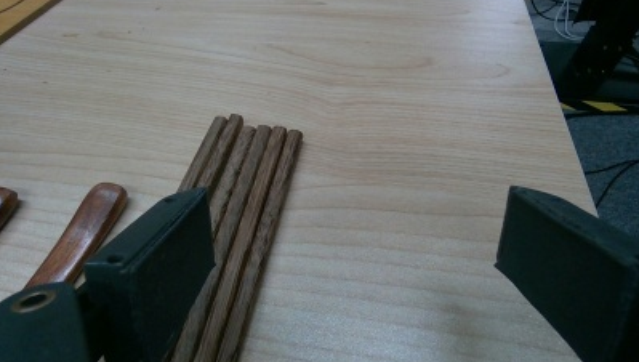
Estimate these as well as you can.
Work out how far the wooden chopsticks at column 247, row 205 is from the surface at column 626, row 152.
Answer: roughly 1173mm
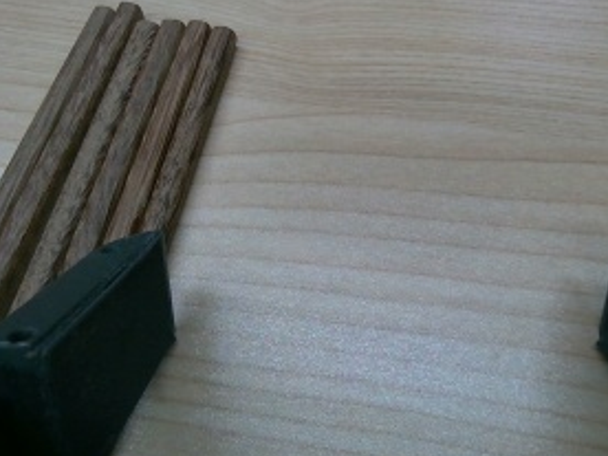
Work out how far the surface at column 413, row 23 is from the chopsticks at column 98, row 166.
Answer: roughly 95mm
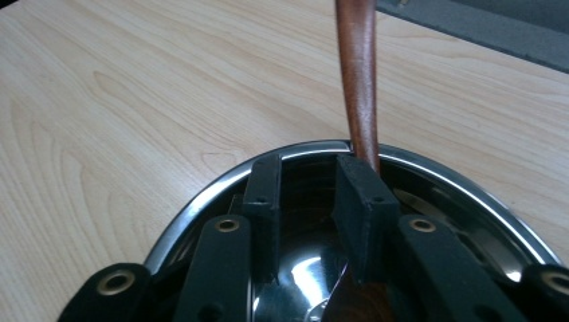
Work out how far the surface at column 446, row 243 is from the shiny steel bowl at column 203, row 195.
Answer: roughly 66mm
